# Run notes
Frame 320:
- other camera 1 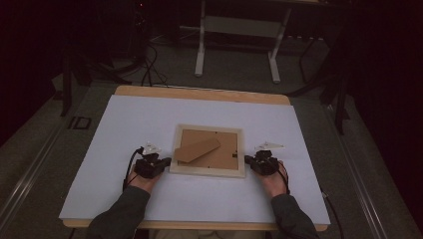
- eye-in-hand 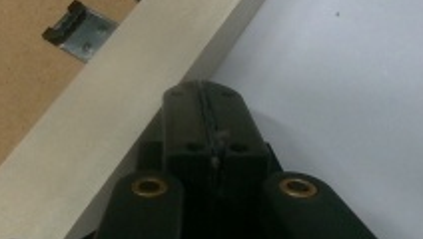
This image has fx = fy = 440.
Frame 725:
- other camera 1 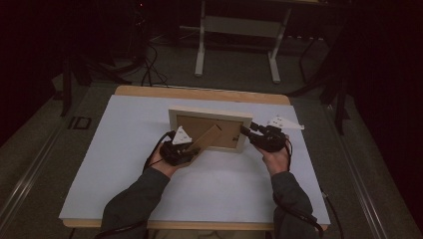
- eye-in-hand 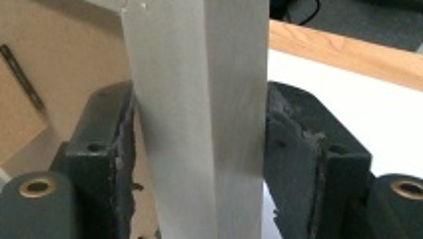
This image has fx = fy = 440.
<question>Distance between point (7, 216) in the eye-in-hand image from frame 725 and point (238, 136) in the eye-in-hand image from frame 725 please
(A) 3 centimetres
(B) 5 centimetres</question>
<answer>B</answer>
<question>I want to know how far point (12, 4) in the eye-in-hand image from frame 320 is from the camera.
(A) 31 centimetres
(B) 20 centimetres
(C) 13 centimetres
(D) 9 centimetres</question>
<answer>C</answer>
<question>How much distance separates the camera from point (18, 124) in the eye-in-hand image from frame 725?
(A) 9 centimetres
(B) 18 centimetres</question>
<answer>B</answer>
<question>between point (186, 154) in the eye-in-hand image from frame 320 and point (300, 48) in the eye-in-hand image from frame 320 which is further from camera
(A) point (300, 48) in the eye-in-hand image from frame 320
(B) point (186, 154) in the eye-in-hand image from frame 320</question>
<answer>A</answer>
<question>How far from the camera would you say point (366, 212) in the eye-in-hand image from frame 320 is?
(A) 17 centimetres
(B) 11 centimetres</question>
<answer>B</answer>
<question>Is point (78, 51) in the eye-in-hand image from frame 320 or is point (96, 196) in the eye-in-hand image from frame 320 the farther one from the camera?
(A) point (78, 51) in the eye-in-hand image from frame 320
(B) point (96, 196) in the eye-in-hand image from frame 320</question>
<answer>A</answer>
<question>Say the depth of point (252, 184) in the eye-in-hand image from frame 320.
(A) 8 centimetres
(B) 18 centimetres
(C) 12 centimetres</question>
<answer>A</answer>
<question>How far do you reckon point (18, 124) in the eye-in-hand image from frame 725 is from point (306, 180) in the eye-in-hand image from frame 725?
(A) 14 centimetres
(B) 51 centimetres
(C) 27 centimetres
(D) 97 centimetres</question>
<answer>A</answer>
